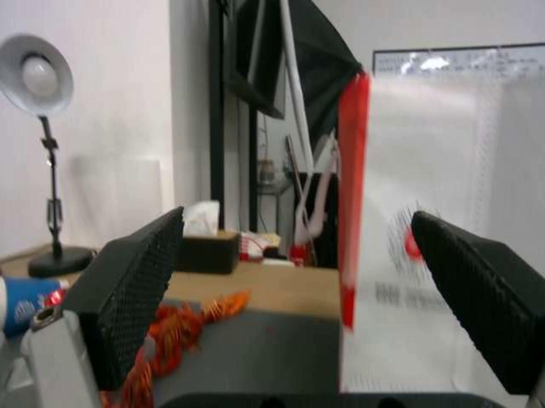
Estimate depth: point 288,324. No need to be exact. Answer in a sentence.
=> The distance between the lens and point 288,324 is 0.53 m.
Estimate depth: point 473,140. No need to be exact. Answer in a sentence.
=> The distance between the lens and point 473,140 is 0.19 m.
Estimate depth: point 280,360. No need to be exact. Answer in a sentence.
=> The distance between the lens and point 280,360 is 0.43 m.
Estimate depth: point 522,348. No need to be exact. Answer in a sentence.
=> The distance between the lens and point 522,348 is 0.07 m.
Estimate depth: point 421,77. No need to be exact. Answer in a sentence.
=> The distance between the lens and point 421,77 is 0.20 m.
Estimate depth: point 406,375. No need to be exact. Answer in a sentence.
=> The distance between the lens and point 406,375 is 0.22 m.
